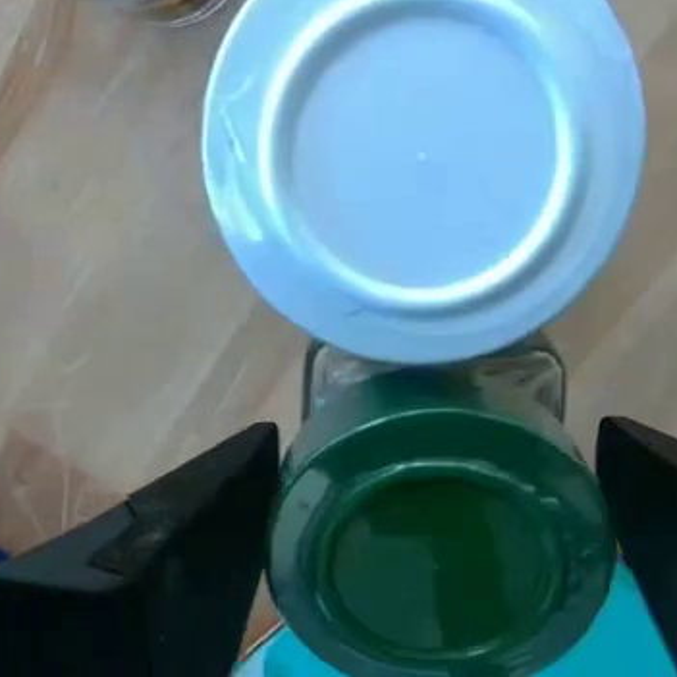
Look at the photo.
Laterally, the white-topped jar at [425, 166] lies away from the gripper tips by 5 mm to the left.
In the camera picture, the jaws need to travel toward the white-topped jar at [425, 166] by going up.
Straight-line range from the fingertips to the green-topped oregano jar at [440, 542]: 32 mm.
